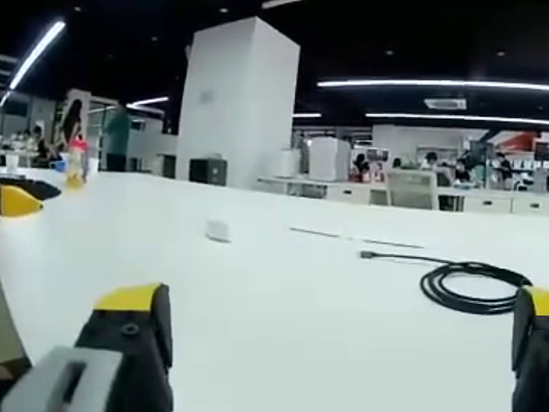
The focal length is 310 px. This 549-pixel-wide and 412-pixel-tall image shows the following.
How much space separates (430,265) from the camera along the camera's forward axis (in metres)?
0.436

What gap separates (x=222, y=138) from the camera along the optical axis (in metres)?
3.384

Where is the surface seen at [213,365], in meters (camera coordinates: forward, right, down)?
(0.202, -0.049, 0.117)

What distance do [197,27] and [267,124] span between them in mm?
1724

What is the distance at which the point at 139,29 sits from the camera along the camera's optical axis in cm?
362.6

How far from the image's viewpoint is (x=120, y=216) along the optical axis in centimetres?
66.0

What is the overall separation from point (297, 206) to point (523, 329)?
3.278 ft

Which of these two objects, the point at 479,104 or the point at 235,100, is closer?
the point at 235,100

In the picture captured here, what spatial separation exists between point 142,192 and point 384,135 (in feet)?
16.403

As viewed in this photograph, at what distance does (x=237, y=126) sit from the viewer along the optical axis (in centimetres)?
328.8

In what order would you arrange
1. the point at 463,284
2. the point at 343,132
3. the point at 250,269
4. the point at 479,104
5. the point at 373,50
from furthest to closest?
1. the point at 343,132
2. the point at 479,104
3. the point at 373,50
4. the point at 250,269
5. the point at 463,284

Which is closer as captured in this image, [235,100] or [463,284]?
[463,284]

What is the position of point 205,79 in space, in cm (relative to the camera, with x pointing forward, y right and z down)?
(350.4, -90.5, -149.6)

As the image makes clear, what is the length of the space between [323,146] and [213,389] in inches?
109.42

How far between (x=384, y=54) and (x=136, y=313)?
4648mm

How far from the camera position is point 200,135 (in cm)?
354.2

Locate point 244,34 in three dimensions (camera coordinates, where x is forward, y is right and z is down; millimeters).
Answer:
(3203, -430, -1962)

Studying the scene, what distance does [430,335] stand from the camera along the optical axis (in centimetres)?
23.5

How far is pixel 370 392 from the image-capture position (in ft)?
0.563

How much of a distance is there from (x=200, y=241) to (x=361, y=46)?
13.552 ft

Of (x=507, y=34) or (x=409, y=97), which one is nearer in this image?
(x=507, y=34)

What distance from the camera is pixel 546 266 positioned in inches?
13.69

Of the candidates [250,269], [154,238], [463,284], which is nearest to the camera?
[463,284]
